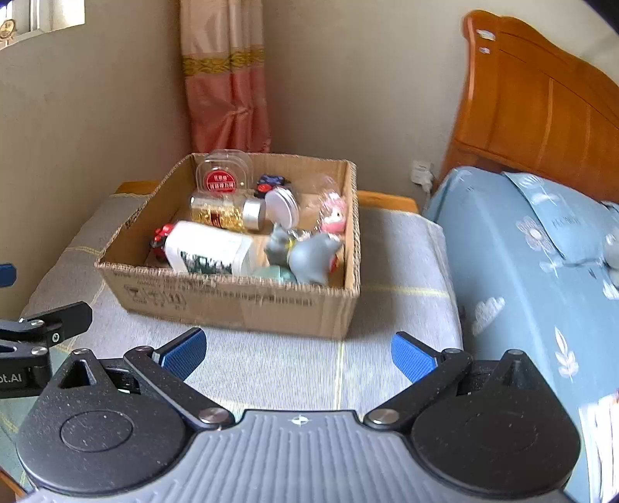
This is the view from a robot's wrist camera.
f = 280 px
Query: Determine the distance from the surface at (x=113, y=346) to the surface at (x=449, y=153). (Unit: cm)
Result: ~110.1 centimeters.
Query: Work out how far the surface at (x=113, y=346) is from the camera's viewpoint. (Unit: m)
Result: ~0.257 meters.
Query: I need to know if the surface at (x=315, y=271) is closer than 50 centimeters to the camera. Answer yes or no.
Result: Yes.
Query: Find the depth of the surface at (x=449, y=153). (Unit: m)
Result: ~0.894 meters.
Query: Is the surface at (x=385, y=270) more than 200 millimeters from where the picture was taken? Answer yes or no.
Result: Yes.
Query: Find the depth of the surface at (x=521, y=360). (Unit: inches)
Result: ~2.7 inches.
